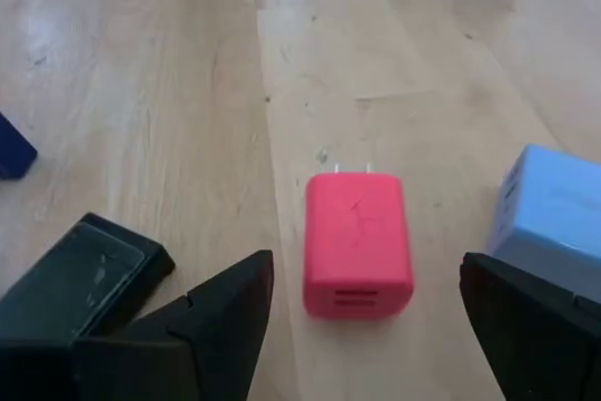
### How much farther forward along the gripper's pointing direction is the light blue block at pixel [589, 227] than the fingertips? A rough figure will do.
approx. 8 mm

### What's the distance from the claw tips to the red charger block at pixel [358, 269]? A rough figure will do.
approx. 12 mm

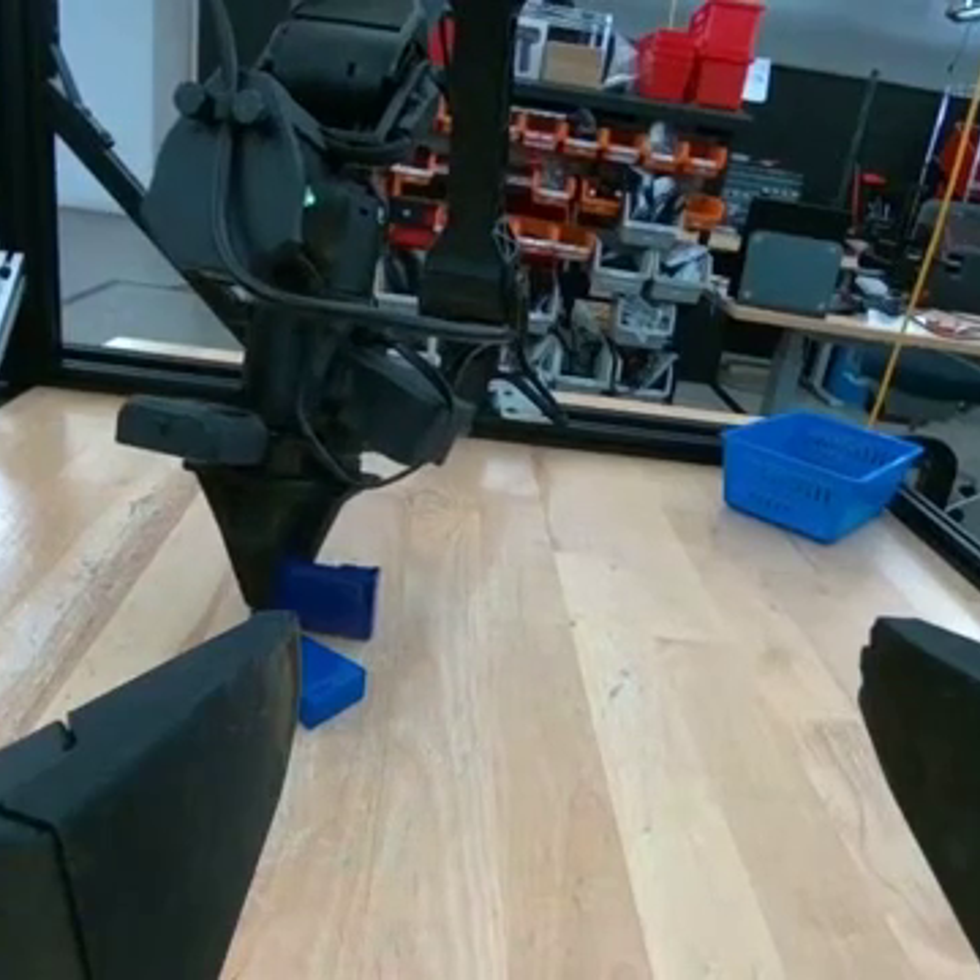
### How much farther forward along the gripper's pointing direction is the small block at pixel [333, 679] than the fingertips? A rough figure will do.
approx. 236 mm

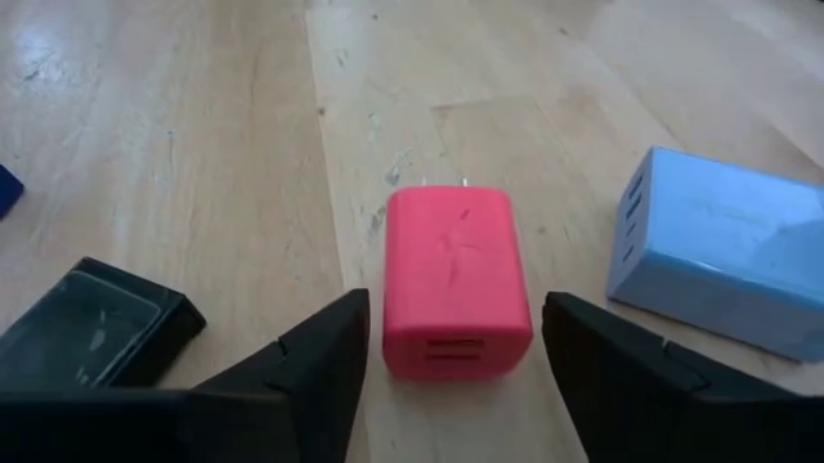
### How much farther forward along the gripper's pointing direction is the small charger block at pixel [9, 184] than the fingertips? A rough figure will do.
approx. 40 mm

